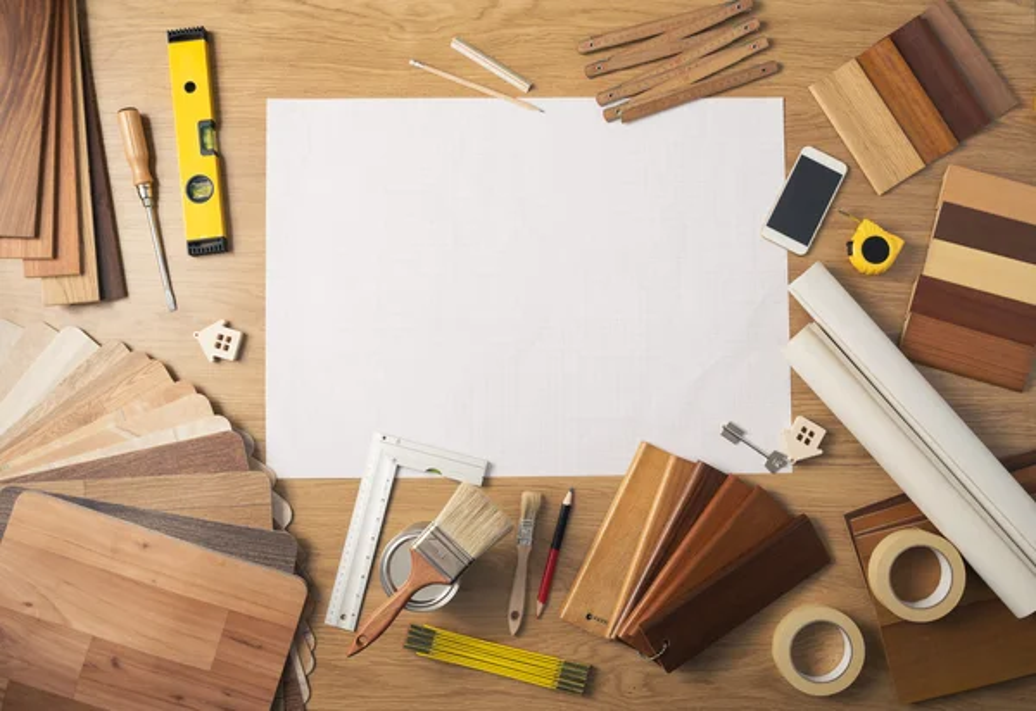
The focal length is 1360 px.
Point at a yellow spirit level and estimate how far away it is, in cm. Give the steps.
Pixel: (197, 142)
Endpoints: (185, 28), (208, 252)
Size in pixels = √((208 - 185)² + (252 - 28)²) = 225 px
True size ≈ 27.5 cm
Distance = focal length × true size / size in pixels = 1360 × 27.5 / 225 = 166.2 cm
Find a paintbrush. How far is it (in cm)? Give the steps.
Pixel: (441, 554)
Endpoints: (347, 654), (491, 501)
Size in pixels = √((491 - 347)² + (654 - 501)²) = 210 px
True size ≈ 24.2 cm
Distance = focal length × true size / size in pixels = 1360 × 24.2 / 210 = 156.7 cm
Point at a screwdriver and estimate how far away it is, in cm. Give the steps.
Pixel: (145, 187)
Endpoints: (126, 109), (173, 309)
Size in pixels = √((173 - 126)² + (309 - 109)²) = 205 px
True size ≈ 24.8 cm
Distance = focal length × true size / size in pixels = 1360 × 24.8 / 205 = 164.5 cm
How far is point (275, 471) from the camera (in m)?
1.65
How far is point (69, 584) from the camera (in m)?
1.57
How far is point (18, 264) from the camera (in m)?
1.67
